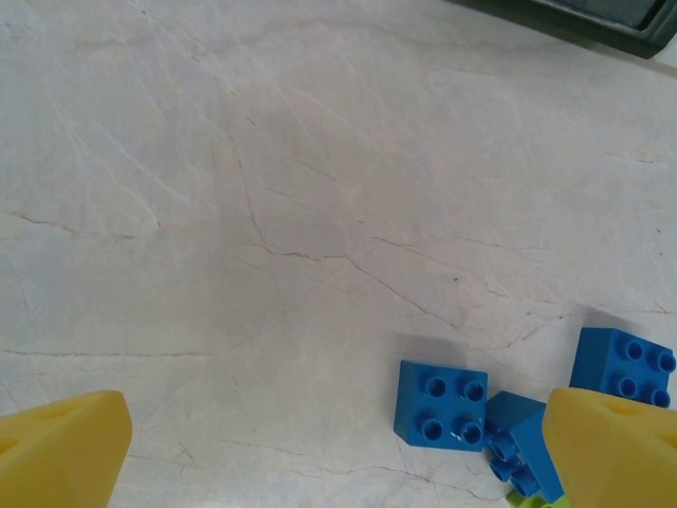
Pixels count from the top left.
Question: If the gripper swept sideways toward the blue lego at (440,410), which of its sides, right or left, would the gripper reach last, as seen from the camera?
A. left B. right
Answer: B. right

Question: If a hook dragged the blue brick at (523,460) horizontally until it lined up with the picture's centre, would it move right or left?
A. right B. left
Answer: B. left

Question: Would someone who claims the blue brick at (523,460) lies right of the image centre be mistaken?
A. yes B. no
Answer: B. no

